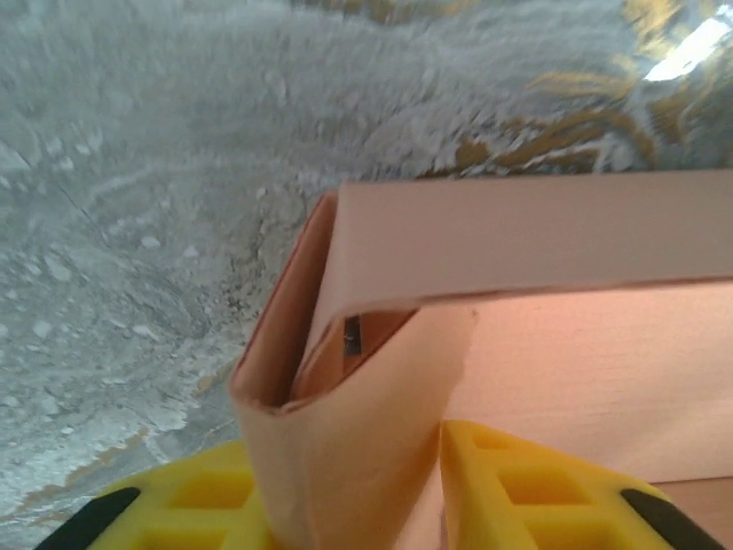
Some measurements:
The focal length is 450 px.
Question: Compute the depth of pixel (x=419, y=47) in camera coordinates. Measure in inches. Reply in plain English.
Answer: Roughly 2.5 in.

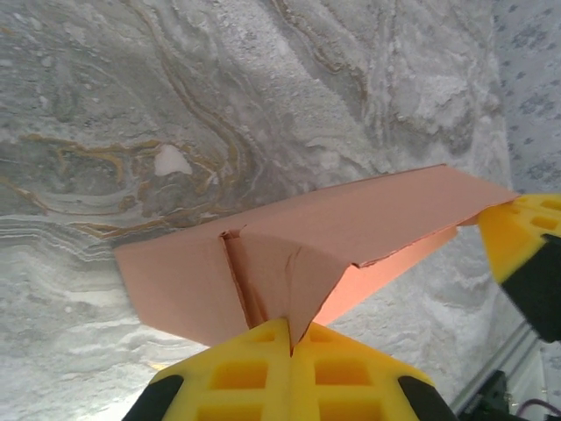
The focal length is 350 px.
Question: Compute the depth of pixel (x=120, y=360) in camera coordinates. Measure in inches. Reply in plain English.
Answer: Roughly 6.7 in.

